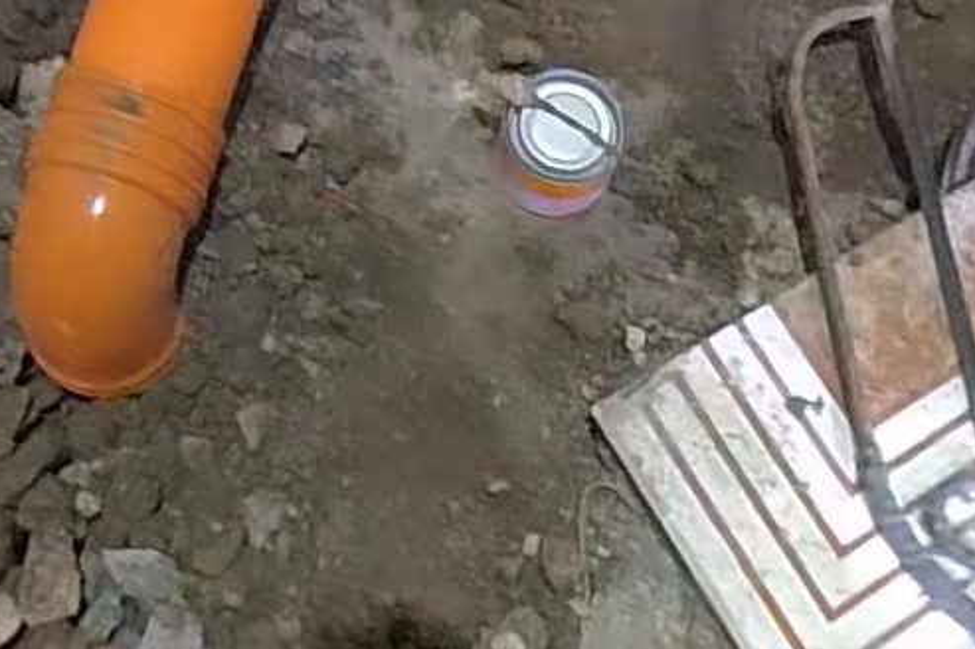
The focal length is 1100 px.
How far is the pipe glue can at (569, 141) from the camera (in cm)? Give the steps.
Edge pixels: (561, 67), (561, 216)
Actual span ≈ 8.9 cm
Span in the image = 216 - 67 = 149 px
Distance from the camera = focal length · actual span / span in the image = 1100 · 8.9 / 149 = 65.7 cm
